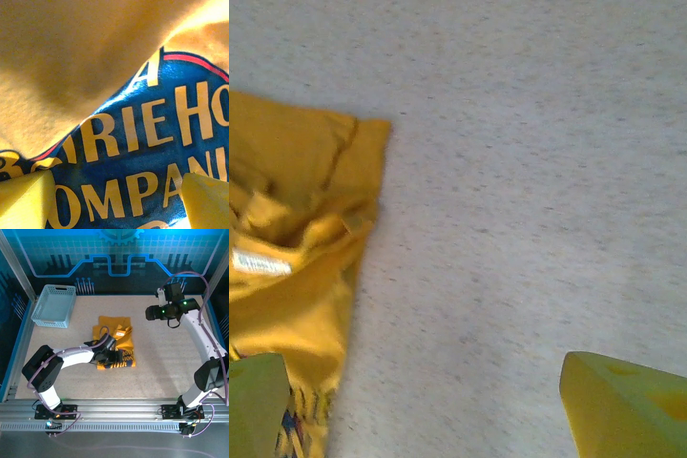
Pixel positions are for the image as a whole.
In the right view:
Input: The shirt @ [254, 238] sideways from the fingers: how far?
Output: 5.6 in left.
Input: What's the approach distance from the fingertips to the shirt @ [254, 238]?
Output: 8.6 in.
